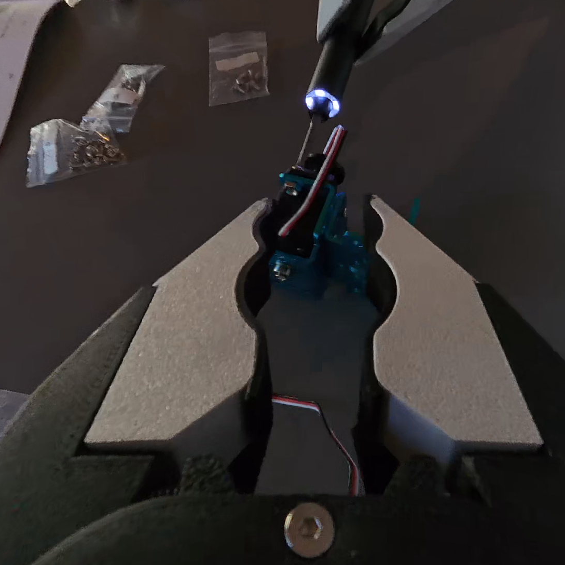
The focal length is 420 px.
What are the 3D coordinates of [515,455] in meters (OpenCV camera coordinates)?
(0.035, 0.025, 0.062)

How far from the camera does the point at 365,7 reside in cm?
19.7

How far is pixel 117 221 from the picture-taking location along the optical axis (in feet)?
0.801

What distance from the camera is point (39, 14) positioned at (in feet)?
1.034

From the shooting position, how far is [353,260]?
173 mm

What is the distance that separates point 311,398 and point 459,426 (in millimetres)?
129

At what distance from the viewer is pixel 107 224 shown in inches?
9.63

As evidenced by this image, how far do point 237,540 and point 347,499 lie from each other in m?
0.014

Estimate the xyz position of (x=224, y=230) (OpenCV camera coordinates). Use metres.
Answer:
(-0.015, -0.015, 0.115)

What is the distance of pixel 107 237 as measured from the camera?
0.241 m

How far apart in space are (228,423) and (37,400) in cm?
3.2

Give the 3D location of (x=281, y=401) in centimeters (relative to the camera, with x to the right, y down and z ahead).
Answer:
(0.2, 5.1, 19.1)

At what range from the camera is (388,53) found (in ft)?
0.873

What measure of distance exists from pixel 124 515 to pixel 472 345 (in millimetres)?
61

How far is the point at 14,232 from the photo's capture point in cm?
25.2

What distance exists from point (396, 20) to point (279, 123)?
9.5cm

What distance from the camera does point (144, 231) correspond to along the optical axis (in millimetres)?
239
